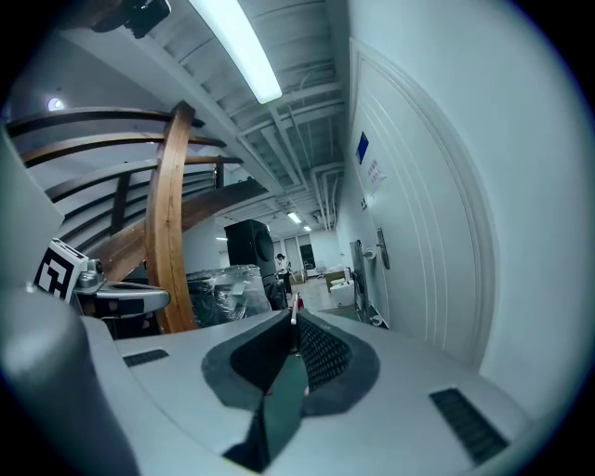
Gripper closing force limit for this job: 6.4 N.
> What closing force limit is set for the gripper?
6.4 N
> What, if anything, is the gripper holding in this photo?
The gripper doesn't appear to be holding anything.
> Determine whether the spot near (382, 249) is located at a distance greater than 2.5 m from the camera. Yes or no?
No
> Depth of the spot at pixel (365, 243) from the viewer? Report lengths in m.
1.73 m
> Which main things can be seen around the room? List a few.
Door, wooden railing, ceiling lights, black speaker-like box, person
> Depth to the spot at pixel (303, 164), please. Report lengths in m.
2.07 m
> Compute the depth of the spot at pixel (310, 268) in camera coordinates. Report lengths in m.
4.73 m
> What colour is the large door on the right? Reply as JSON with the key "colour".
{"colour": "white"}
